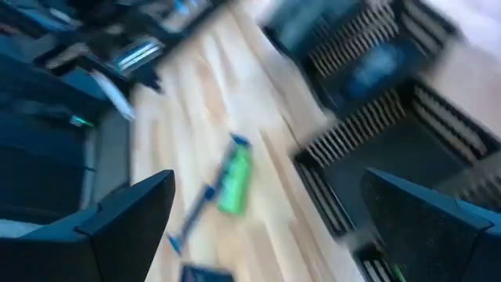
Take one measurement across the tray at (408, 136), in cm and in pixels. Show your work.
Actual size ~ 15.1 cm
Edge pixels: (314, 202), (459, 112)
Size in pixels = sqrt((459 - 314)**2 + (202 - 112)**2) = 171 px
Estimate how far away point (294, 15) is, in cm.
37.3
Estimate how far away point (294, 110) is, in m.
0.388
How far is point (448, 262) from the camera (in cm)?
6.7
